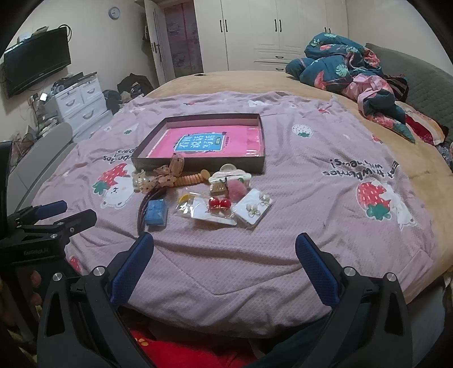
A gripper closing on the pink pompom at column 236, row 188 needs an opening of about 3.0 centimeters.
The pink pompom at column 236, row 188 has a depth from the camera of 28.1 centimeters.
